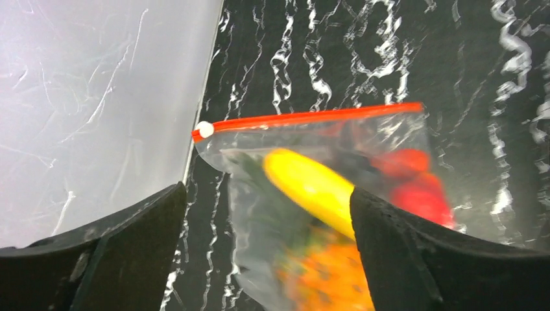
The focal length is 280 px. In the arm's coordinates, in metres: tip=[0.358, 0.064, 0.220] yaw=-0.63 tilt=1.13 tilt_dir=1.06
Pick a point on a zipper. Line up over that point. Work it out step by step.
Zipper: at (314, 116)
Where the gripper would land: (313, 212)
Error right in the picture ~ 0.006 m
Error up in the picture ~ 0.122 m
Picture right, in the arm's axes = (cos(yaw), sin(yaw)) = (cos(-0.63), sin(-0.63)) = (0.808, -0.589)
Picture up, in the arm's axes = (-sin(yaw), cos(yaw)) = (0.589, 0.808)
Move = error right * picture right + error up * picture up = 0.006 * (0.808, -0.589) + 0.122 * (0.589, 0.808) = (0.077, 0.095) m
Target = tip + move = (0.358, 0.064) + (0.077, 0.095) = (0.435, 0.159) m
Distance to move = sqrt(0.077**2 + 0.095**2) = 0.122 m
Lined up before the move (within 0.02 m)? 0.122 >= 0.02, so no
